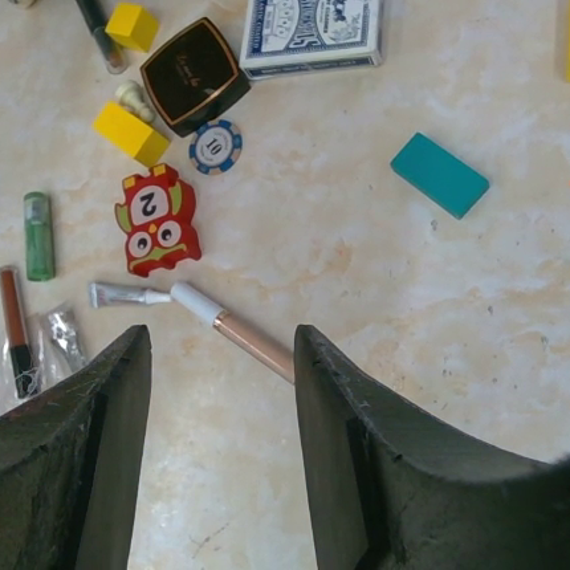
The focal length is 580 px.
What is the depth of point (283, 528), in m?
0.329
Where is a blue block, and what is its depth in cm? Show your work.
Position in the image: (426, 165)
Edges: (403, 147), (475, 201)
Size in pixels = √((475 − 403)² + (201 − 147)²) = 90 px
True size ≈ 5.1 cm
Depth = focal length × true size ÷ size in pixels = 580 × 5.1 ÷ 90 = 32.9 cm
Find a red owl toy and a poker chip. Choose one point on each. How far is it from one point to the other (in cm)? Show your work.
Red owl toy: at (157, 208), depth ≈ 38.8 cm
Poker chip: at (215, 145), depth ≈ 39.7 cm
Difference in the image plane ≈ 5.9 cm
Depth difference = 39.7 − 38.8 = 0.9 cm
Straight-line distance = √(difference in the image plane² + depth difference²) = √(5.9² + 0.9²) = 6.0 cm
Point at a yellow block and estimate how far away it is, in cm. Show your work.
Position in the image: (118, 125)
Edges: (101, 114), (161, 155)
Size in pixels = √((161 − 101)² + (155 − 114)²) = 73 px
True size ≈ 5.4 cm
Depth = focal length × true size ÷ size in pixels = 580 × 5.4 ÷ 73 = 42.9 cm
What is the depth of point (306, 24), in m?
0.368
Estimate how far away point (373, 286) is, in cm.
33.6
